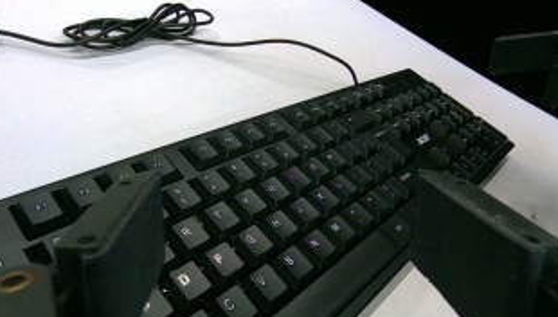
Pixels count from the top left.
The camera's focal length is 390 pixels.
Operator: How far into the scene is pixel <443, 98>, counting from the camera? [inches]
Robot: 15.4 inches
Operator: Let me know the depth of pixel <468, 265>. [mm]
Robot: 80 millimetres
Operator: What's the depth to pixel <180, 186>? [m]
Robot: 0.189 metres
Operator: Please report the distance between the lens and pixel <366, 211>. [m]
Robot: 0.224 metres
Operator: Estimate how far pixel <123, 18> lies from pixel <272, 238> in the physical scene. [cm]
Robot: 25.7 centimetres
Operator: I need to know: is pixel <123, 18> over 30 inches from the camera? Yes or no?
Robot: no
